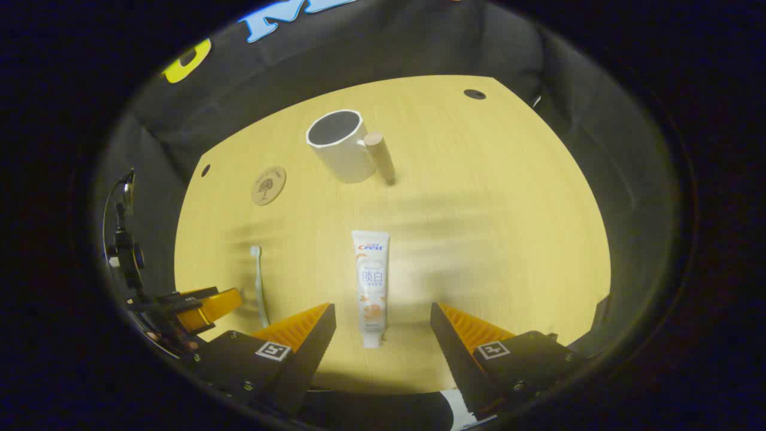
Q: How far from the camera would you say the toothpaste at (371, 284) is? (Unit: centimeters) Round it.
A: 22 centimeters
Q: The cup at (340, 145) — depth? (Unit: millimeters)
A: 214 millimeters
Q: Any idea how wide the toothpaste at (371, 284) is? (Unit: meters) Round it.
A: 0.04 meters
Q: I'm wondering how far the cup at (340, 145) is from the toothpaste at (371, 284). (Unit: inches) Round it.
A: 8 inches
